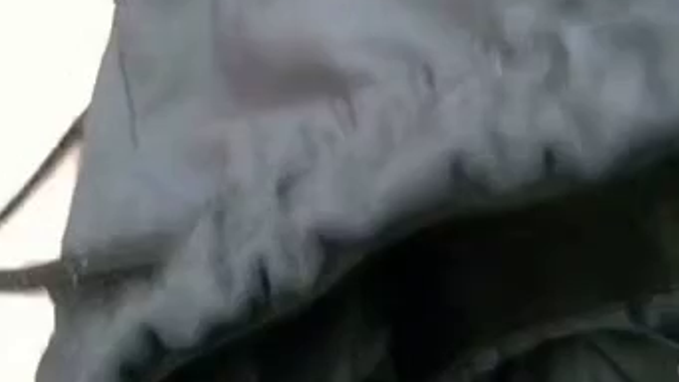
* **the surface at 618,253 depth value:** 9.0 centimeters
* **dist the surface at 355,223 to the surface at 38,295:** 14.6 centimeters
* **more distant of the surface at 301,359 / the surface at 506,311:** The surface at 506,311
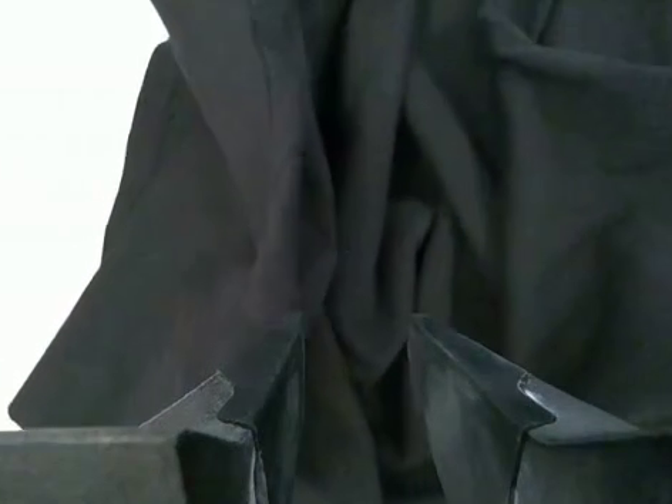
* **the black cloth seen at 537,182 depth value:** 15.6 centimeters
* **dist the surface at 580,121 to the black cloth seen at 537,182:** 2.6 centimeters
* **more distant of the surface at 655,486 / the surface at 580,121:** The surface at 580,121
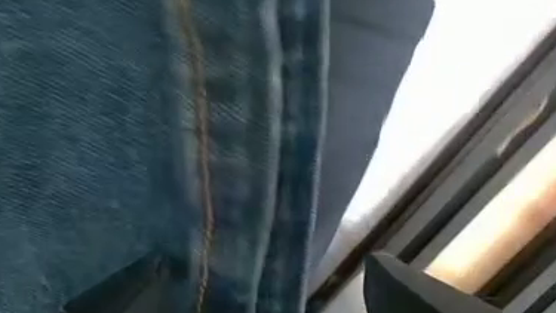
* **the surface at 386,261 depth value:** 10.1 centimeters
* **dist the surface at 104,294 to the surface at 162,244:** 3.4 centimeters
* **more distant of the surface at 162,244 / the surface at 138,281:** The surface at 162,244
